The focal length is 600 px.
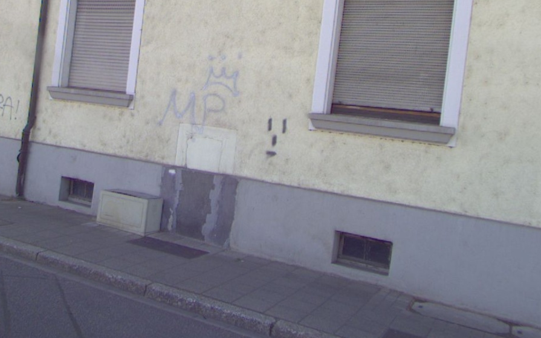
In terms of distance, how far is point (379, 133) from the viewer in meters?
6.66

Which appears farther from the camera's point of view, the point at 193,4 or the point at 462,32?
the point at 193,4

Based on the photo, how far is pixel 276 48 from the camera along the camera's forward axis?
7140 mm

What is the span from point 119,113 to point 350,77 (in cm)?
313

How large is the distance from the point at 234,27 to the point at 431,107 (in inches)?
96.6

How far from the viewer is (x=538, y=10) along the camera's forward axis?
6.19 metres

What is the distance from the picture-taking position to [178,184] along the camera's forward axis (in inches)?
299

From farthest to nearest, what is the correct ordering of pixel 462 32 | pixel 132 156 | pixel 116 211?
1. pixel 132 156
2. pixel 116 211
3. pixel 462 32

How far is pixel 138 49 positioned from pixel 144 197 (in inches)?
76.3

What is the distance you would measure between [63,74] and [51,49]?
0.43 meters

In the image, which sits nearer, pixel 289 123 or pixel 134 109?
pixel 289 123

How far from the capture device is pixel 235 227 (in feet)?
23.9

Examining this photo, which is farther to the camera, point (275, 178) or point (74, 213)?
point (74, 213)

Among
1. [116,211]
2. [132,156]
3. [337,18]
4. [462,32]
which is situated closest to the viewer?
[462,32]

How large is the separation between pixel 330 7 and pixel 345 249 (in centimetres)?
264

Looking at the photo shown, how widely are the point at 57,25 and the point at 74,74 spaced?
746 mm

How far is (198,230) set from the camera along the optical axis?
7.44 m

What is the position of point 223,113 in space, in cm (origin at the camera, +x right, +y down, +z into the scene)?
(-59, -66, 743)

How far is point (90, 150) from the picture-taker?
8.18 m

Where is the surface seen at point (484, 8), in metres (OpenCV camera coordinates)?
(2.12, -1.57, 6.38)

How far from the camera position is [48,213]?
7869 mm

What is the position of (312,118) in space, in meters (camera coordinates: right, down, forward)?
(0.46, -0.55, 6.88)

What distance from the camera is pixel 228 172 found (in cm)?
741
